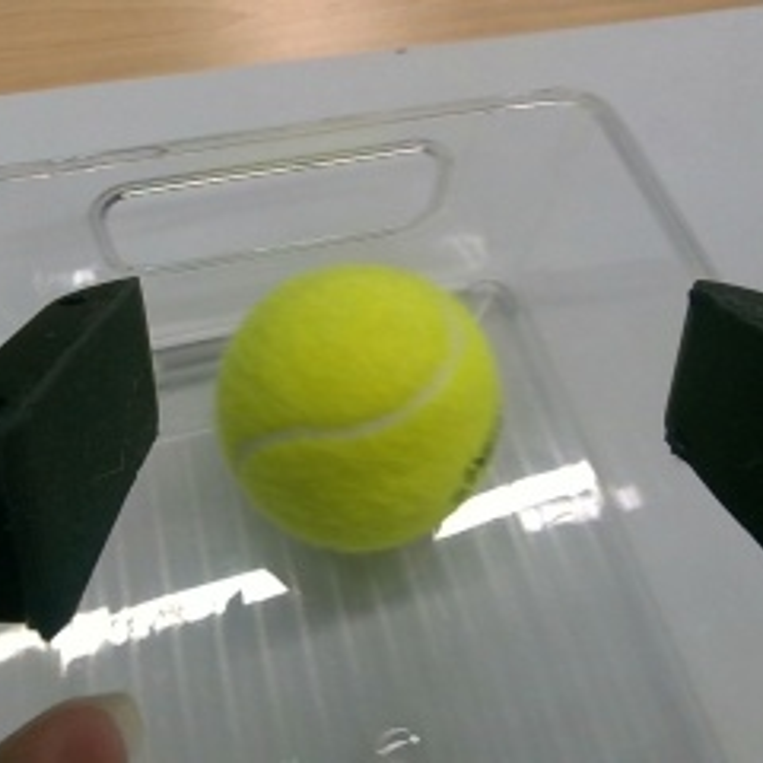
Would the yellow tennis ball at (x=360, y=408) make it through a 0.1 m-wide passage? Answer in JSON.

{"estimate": true}

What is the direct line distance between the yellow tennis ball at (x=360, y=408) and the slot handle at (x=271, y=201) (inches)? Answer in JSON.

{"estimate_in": 5.0}

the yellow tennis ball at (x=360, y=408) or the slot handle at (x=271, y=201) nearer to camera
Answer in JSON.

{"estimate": "yellow tennis ball"}

